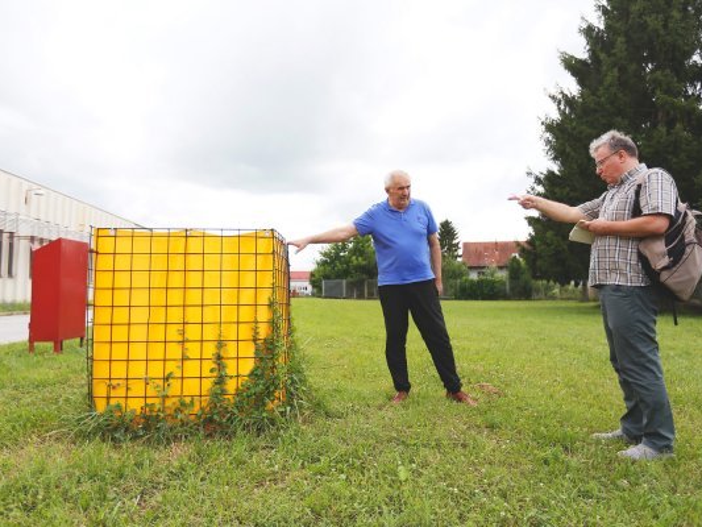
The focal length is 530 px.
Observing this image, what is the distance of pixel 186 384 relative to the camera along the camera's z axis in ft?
11.0

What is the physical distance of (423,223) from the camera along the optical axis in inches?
176

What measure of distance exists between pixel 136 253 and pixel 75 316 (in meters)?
4.68

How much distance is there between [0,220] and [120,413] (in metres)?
25.0

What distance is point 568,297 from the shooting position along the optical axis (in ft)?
130

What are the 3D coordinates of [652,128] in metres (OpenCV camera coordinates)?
(9.73, -4.35, 16.96)

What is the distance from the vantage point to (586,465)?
291 cm

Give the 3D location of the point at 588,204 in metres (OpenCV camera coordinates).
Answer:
(1.60, -0.40, 3.56)

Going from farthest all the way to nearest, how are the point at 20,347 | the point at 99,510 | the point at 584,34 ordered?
the point at 584,34, the point at 20,347, the point at 99,510

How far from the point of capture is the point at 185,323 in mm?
3380

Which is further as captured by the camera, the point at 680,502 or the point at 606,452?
the point at 606,452

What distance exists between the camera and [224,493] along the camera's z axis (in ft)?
8.22

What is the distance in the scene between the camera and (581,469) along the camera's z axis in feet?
9.38

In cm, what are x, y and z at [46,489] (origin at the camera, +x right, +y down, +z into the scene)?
(-146, 109, 253)

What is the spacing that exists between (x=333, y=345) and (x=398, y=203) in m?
4.23

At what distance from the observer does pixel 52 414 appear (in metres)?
3.59

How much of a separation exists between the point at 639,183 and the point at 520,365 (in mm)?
3632

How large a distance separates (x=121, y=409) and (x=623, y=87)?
61.7 feet

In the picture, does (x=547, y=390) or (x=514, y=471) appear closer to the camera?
(x=514, y=471)

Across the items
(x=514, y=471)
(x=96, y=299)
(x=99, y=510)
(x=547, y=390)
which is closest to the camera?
(x=99, y=510)

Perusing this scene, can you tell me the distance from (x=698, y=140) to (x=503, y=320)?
804cm

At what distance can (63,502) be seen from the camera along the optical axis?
7.91ft

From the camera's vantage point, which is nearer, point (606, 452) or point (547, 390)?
point (606, 452)
